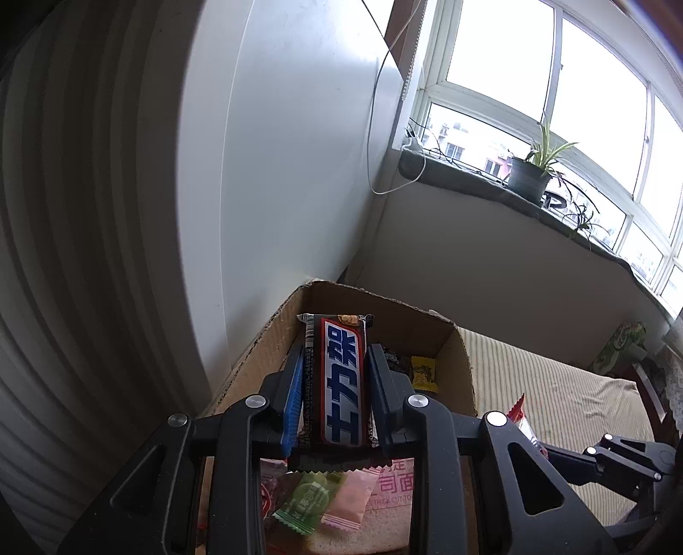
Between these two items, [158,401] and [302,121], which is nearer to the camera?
[302,121]

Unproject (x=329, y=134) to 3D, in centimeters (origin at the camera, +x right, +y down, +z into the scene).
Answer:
(-0.8, -16.7, 26.2)

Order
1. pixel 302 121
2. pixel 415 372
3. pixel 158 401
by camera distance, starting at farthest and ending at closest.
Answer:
1. pixel 158 401
2. pixel 415 372
3. pixel 302 121

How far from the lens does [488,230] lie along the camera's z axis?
0.637 m

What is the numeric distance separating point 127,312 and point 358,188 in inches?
17.50

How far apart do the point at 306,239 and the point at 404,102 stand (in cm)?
54.2

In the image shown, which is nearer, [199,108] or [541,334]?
[199,108]

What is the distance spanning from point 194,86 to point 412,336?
0.277 metres

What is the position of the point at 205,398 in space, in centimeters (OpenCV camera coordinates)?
(-11.9, 10.5, 20.2)

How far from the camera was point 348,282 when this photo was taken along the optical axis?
86.9cm

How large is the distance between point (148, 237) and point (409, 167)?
660 mm

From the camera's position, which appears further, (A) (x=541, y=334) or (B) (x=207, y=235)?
(A) (x=541, y=334)

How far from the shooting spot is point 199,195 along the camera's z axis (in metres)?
0.116

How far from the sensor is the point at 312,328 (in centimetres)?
11.5

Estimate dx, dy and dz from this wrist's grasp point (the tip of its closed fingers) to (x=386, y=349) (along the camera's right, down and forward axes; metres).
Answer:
(0.053, 0.035, 0.140)

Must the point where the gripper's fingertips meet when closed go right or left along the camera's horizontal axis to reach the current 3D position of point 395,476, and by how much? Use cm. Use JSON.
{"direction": "right", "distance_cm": 3.7}

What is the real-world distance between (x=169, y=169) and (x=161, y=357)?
0.594 ft

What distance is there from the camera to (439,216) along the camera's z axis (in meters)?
0.672

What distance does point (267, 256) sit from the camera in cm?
24.0

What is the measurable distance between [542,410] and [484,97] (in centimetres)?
145.4

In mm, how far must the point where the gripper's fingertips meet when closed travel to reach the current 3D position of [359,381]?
32

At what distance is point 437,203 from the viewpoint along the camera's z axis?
25.99 inches

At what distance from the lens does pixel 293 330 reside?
0.838ft

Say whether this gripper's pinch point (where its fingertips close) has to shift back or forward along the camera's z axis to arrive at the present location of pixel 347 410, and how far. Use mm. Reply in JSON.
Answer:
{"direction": "back", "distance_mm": 39}

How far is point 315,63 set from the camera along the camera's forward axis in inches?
6.50

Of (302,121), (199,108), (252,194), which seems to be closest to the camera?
(199,108)

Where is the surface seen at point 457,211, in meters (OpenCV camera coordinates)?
(0.333, -0.197, 0.649)
